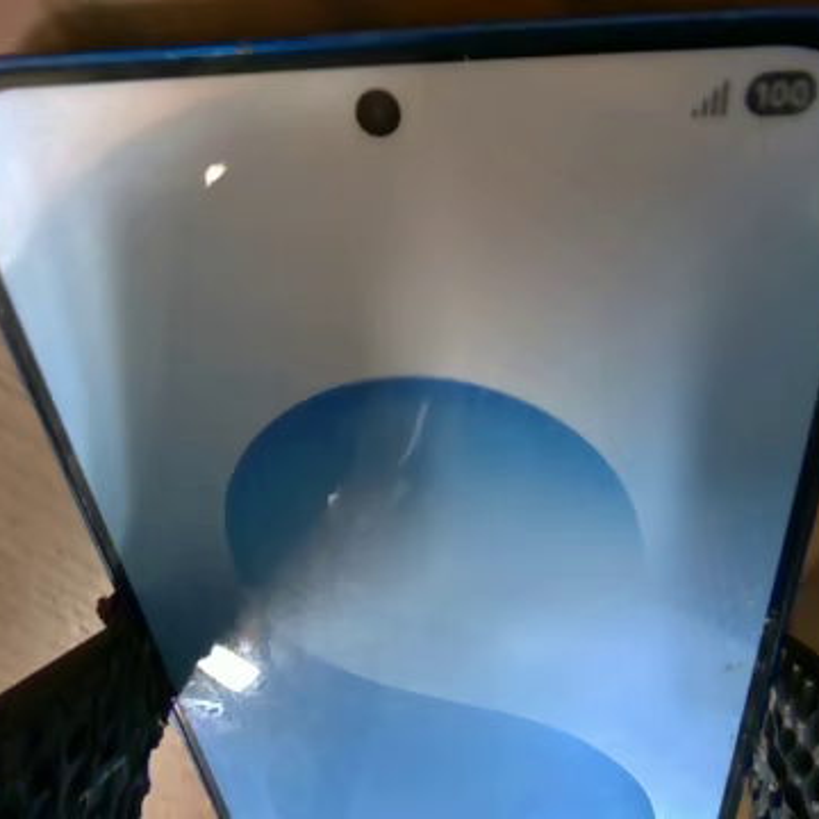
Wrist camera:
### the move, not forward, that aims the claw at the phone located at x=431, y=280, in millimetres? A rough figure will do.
1 mm to the left, then 55 mm up

